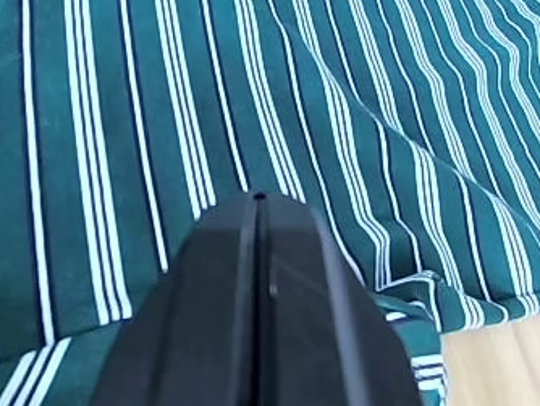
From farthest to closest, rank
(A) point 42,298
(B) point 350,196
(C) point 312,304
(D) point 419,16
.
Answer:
1. (D) point 419,16
2. (B) point 350,196
3. (A) point 42,298
4. (C) point 312,304

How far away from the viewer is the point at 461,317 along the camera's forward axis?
0.691 ft

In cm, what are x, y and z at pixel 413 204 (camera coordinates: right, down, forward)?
(6.3, 0.0, 22.7)

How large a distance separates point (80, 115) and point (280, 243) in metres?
0.12

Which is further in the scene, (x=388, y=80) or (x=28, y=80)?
(x=388, y=80)

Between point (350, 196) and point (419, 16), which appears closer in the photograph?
point (350, 196)

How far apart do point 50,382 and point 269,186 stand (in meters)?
0.10

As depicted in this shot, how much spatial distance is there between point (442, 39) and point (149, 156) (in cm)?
20.5

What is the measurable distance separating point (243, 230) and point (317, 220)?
12 millimetres

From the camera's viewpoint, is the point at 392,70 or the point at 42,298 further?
the point at 392,70

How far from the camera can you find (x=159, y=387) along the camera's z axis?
6.2 cm

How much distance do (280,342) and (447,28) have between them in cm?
28.9

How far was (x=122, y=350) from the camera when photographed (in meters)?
0.07

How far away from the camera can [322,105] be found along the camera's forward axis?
0.23 m

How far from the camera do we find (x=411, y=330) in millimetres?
174

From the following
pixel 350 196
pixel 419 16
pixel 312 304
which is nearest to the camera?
pixel 312 304

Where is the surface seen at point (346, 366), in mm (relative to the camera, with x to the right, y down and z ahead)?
(9, 20, 64)

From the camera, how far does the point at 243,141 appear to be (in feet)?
0.65

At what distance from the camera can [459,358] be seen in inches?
8.33

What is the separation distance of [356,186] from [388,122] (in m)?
0.05

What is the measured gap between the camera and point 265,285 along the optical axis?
7.1cm

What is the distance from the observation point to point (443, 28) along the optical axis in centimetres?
30.3

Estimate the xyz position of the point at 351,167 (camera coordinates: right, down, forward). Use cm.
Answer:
(3.5, -1.6, 21.9)
